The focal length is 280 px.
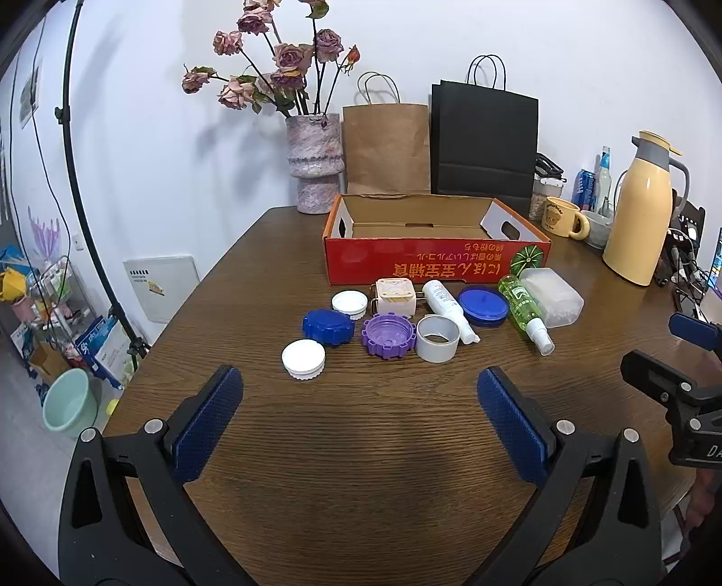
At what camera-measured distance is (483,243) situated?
13.25 inches

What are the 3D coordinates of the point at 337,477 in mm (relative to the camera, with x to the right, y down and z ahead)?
(-15, 139, 166)

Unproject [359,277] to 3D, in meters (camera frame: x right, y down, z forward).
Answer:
(0.001, -0.011, 0.369)

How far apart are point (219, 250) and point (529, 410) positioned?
0.93 m

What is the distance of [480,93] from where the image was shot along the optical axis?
465 mm

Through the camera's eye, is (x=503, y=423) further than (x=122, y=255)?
No

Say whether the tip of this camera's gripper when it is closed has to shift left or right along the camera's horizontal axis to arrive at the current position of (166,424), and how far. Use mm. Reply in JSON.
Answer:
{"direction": "left", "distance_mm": 57}

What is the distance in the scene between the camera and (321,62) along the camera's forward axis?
400 mm

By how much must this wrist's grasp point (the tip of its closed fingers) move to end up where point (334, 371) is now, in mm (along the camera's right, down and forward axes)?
(-23, 47, 124)

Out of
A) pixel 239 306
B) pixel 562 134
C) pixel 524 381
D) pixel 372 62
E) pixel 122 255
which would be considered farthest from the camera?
pixel 122 255

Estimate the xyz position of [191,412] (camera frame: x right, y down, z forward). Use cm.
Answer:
(-5.2, 3.9, 6.8)

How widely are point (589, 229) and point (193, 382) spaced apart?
77.6 cm

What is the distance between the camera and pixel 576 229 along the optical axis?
517 mm

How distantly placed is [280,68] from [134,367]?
2.989 ft

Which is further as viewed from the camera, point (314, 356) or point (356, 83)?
point (356, 83)

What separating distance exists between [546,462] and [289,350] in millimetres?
238

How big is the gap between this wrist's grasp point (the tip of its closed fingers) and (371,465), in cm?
10.8

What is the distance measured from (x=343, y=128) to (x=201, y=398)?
0.68 meters

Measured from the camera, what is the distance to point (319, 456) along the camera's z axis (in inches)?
7.13

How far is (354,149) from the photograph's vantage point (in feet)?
2.00

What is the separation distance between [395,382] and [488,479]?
0.399 feet

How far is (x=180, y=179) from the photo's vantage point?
69.1 cm

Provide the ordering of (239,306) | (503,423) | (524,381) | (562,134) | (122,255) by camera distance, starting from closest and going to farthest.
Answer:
1. (503,423)
2. (524,381)
3. (239,306)
4. (562,134)
5. (122,255)

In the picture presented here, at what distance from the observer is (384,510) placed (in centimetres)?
14.3

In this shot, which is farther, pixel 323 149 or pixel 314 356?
pixel 323 149

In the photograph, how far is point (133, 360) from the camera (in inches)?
24.84

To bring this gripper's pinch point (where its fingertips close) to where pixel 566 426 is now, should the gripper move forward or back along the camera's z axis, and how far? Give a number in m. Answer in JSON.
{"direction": "back", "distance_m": 0.073}
